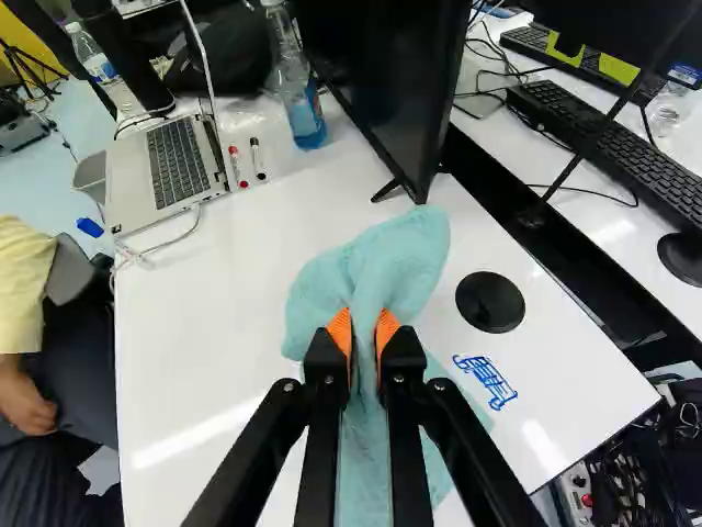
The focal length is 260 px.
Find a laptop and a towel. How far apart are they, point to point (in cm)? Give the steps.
Laptop: at (167, 167), depth: about 52.0 cm
Towel: at (337, 280), depth: about 20.1 cm
Offset in the image plane: about 42.8 cm
Depth offset = 52.0 - 20.1 = 31.9 cm
Distance = sqrt(offset in the image plane^2 + depth offset^2) = sqrt(42.8^2 + 31.9^2) = 53.4 cm
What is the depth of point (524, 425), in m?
0.281
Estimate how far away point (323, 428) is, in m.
0.104
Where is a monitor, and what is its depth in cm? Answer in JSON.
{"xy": [386, 55], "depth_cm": 29.1}
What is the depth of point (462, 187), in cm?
45.2
